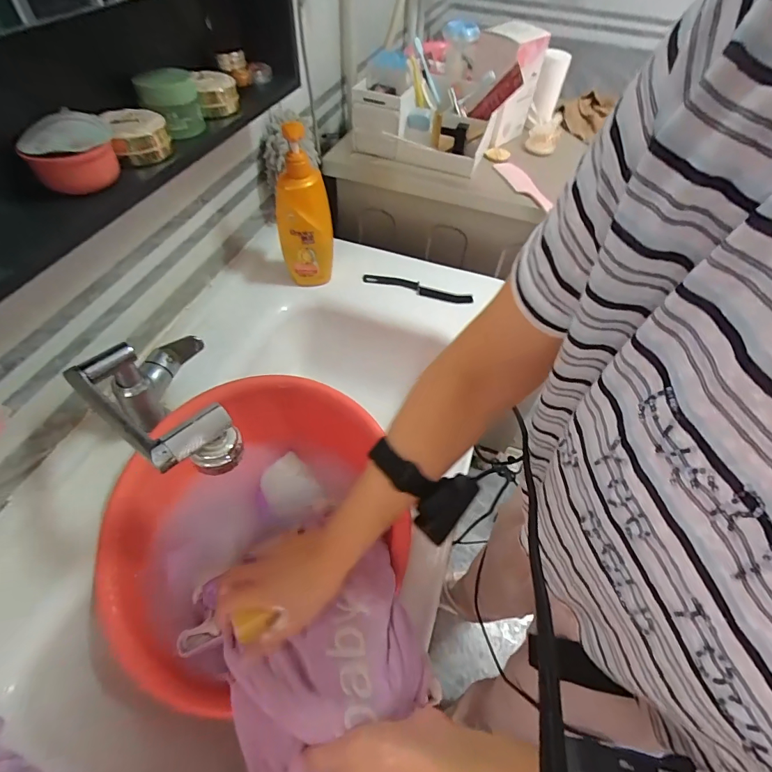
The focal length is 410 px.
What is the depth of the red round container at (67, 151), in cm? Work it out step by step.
Edge pixels: (15, 151), (115, 151)
Physical size ~ 9.2 cm
Size in the image = 115 - 15 = 100 px
Depth = focal length * physical size / size in the image = 410 * 9.2 / 100 = 37.7 cm
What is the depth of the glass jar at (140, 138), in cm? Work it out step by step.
Edge pixels: (99, 116), (171, 155)
Physical size ~ 8.4 cm
Size in the image = sqrt((171 - 99)**2 + (155 - 116)**2) = 82 px
Depth = focal length * physical size / size in the image = 410 * 8.4 / 82 = 42.0 cm
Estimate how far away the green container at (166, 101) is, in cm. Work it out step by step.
Edge pixels: (159, 68), (180, 140)
Physical size ~ 8.2 cm
Size in the image = sqrt((180 - 159)**2 + (140 - 68)**2) = 75 px
Depth = focal length * physical size / size in the image = 410 * 8.2 / 75 = 44.8 cm
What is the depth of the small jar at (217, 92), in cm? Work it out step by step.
Edge pixels: (214, 70), (214, 120)
Physical size ~ 6.0 cm
Size in the image = 120 - 70 = 50 px
Depth = focal length * physical size / size in the image = 410 * 6.0 / 50 = 49.2 cm
